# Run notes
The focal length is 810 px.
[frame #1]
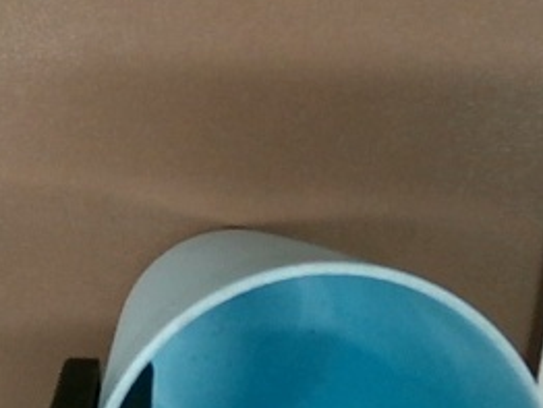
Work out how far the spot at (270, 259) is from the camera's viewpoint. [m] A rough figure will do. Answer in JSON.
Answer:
{"answer_m": 0.15}
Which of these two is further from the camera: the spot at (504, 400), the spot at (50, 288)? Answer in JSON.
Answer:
{"answer": "spot at (50, 288)"}
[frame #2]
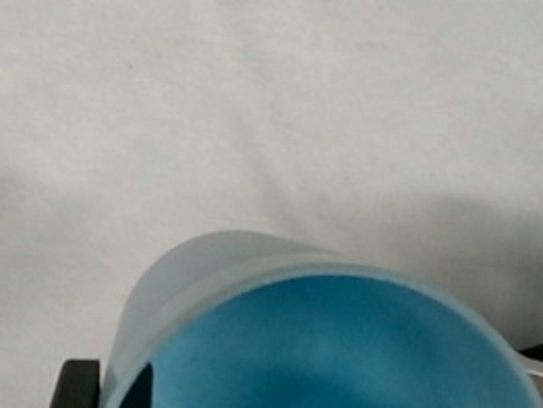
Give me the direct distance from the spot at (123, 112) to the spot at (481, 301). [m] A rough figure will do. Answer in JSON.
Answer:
{"answer_m": 0.19}
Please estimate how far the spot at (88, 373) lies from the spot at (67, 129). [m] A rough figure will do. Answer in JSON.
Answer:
{"answer_m": 0.21}
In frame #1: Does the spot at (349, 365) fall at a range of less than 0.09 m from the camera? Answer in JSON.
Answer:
{"answer": false}
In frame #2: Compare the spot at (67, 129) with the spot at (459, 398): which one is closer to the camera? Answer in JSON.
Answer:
{"answer": "spot at (459, 398)"}
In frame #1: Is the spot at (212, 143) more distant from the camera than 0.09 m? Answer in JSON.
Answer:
{"answer": true}
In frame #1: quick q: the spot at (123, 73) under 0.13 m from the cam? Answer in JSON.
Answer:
{"answer": false}
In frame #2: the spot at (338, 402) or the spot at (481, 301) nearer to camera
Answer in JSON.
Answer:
{"answer": "spot at (338, 402)"}
